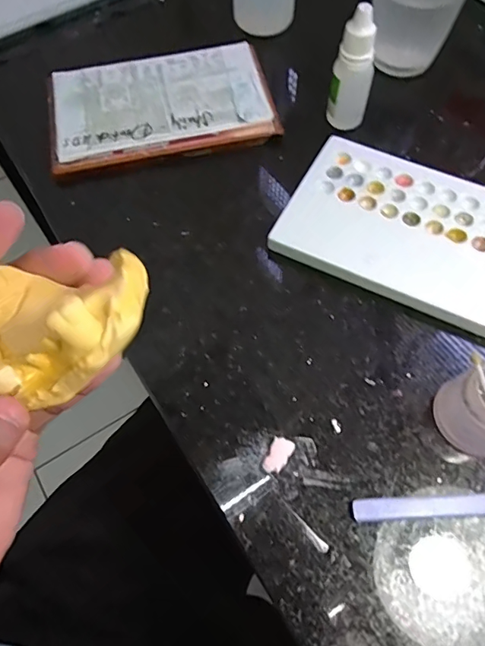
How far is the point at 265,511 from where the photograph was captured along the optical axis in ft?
0.74

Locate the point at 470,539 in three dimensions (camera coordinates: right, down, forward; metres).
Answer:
(0.103, 0.098, 0.217)

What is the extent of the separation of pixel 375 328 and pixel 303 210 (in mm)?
83

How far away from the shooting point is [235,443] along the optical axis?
23.9cm

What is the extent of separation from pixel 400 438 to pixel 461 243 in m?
0.12

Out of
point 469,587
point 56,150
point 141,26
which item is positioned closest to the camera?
point 469,587

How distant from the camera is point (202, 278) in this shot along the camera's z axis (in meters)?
0.28

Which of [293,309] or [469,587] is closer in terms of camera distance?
[469,587]

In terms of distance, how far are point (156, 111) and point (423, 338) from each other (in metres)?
0.23

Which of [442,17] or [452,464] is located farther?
[442,17]

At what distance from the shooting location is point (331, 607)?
8.16 inches

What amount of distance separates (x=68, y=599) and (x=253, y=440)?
0.826ft

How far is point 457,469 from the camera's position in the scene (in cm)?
23.1

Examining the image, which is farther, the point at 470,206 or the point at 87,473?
the point at 87,473

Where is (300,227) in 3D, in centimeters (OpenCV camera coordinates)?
(3.5, -5.7, 28.6)

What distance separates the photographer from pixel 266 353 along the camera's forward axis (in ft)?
0.86

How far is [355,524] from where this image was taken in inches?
8.68

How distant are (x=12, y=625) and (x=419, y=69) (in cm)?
52.4

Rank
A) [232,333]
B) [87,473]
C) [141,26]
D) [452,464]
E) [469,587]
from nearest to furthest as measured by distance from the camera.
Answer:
[469,587], [452,464], [232,333], [87,473], [141,26]

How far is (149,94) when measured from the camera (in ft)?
1.09

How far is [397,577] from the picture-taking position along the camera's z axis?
0.693 ft

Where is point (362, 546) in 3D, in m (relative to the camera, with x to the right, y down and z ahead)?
(0.054, 0.101, 0.217)

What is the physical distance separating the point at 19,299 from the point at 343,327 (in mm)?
168
